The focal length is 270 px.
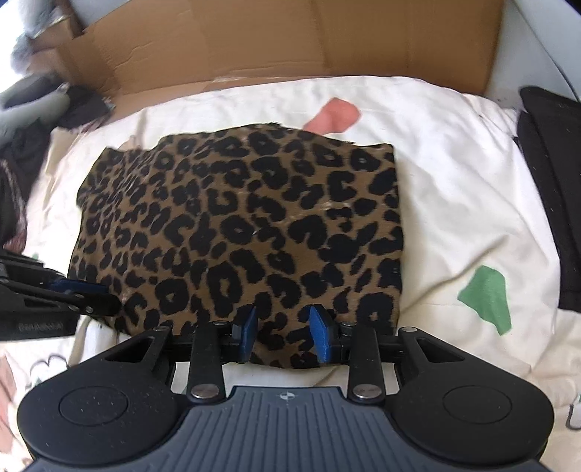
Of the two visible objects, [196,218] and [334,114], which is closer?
[196,218]

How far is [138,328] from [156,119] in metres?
0.323

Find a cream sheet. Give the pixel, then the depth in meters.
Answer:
[458,203], 0.195 meters

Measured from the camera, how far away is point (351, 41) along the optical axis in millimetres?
285

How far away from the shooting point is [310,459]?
0.117ft

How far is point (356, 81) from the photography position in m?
0.299

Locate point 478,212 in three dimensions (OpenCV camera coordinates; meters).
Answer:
(0.155, -0.020, 0.184)

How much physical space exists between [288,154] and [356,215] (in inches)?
2.93

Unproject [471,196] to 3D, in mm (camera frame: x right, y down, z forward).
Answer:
(155, -35, 193)

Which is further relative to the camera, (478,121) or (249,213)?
(478,121)

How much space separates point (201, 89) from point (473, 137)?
428mm

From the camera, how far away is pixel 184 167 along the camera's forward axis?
0.219 metres

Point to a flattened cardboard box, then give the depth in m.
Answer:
(277, 40), 0.322 m

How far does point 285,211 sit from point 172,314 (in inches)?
4.33

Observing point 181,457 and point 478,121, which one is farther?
point 478,121

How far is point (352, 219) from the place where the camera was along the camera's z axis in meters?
0.188

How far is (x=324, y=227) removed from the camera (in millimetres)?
189

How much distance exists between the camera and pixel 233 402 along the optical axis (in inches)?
1.98

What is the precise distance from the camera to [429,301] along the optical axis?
0.165 metres
